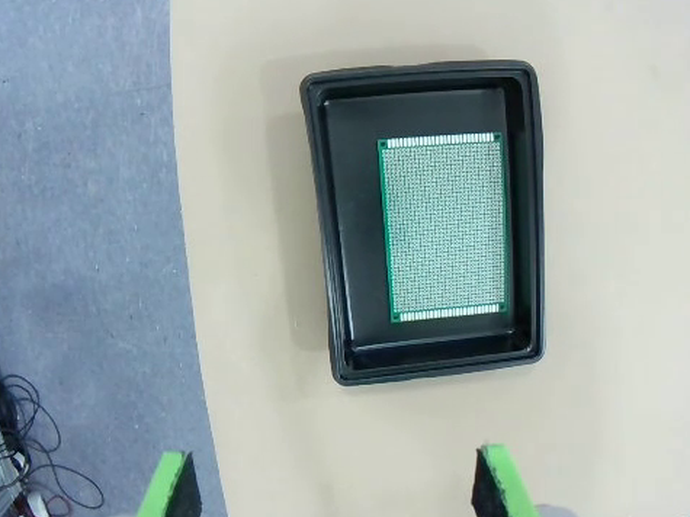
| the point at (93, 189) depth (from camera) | 117.5 centimetres |
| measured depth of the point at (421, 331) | 34.7 centimetres |
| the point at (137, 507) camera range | 139.2 centimetres |
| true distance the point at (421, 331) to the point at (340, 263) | 7.3 centimetres |
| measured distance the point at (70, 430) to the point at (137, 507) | 31.8 centimetres |
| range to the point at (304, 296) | 34.3 centimetres |
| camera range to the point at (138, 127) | 114.4 centimetres |
